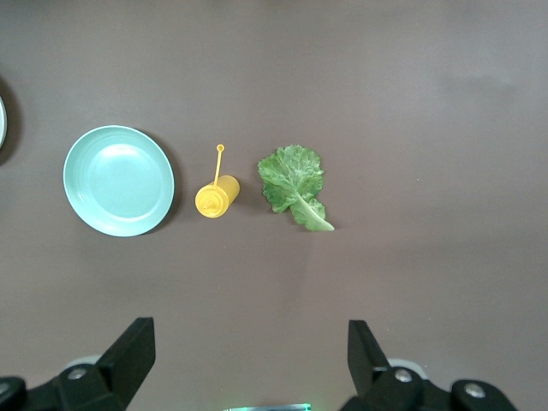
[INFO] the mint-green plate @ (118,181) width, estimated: 20.0cm
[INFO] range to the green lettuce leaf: 58.9cm
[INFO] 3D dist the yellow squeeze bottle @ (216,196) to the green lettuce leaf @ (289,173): 17.3cm
